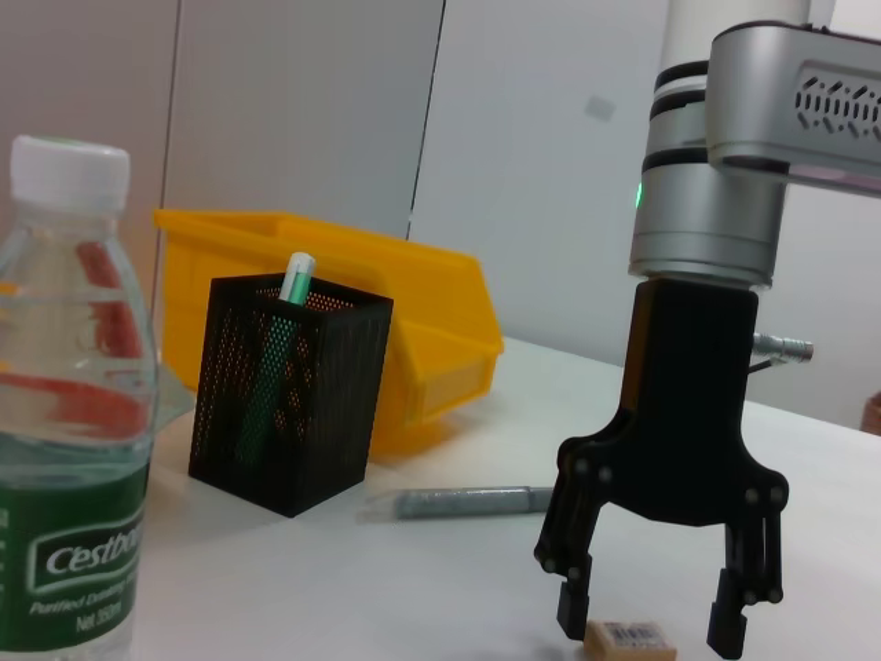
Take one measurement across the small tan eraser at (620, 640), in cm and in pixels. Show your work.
Actual span: about 3.3 cm
Endpoints: (584, 640), (666, 640)
Apparent span = 666 - 584 = 82 px
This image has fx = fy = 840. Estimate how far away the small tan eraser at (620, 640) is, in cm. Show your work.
Depth = focal length * actual span / apparent span = 840 * 3.3 / 82 = 33.8 cm
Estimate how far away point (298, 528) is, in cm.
41.8
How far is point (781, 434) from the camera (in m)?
0.75
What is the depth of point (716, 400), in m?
0.30
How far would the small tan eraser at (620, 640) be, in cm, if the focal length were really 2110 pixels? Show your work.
Depth = focal length * actual span / apparent span = 2110 * 3.3 / 82 = 84.9 cm
